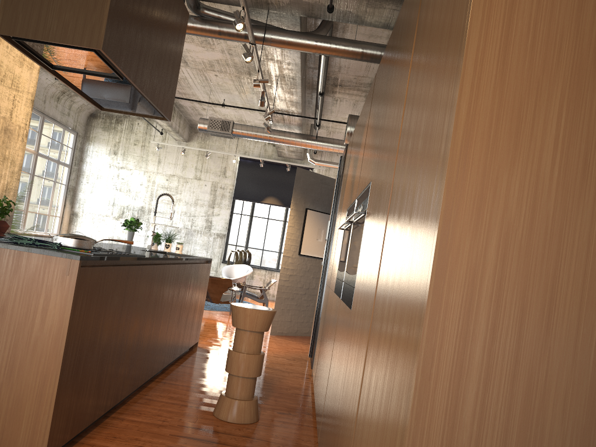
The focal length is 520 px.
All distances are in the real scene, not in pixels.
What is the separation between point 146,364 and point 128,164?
13352mm

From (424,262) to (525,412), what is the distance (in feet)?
1.50

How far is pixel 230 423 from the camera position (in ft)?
14.1

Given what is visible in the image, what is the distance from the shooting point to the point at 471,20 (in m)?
1.36

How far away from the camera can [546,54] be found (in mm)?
1355

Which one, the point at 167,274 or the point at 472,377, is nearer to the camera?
the point at 472,377

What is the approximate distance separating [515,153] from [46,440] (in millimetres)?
2938

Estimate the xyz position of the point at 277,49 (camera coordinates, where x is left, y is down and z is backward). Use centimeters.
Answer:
(32, -301, -815)

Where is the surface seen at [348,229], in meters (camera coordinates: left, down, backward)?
(-0.43, -0.09, -4.36)

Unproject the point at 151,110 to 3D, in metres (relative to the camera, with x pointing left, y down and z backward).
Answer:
(1.29, -1.13, -4.53)

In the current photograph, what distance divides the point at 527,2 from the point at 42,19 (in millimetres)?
2888

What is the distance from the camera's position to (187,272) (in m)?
5.89

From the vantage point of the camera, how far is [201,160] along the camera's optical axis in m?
17.0

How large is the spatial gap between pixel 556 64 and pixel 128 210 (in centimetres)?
1677

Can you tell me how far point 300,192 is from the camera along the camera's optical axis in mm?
9600

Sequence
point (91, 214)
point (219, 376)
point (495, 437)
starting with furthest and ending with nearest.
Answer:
point (91, 214) → point (219, 376) → point (495, 437)

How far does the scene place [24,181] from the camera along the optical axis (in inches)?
555

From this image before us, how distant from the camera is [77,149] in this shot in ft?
54.8

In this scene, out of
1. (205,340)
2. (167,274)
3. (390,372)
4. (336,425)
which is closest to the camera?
(390,372)

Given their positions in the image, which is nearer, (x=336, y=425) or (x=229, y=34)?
(x=336, y=425)

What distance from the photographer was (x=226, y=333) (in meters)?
8.84

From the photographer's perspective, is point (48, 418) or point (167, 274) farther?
point (167, 274)

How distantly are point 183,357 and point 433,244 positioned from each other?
5631 millimetres
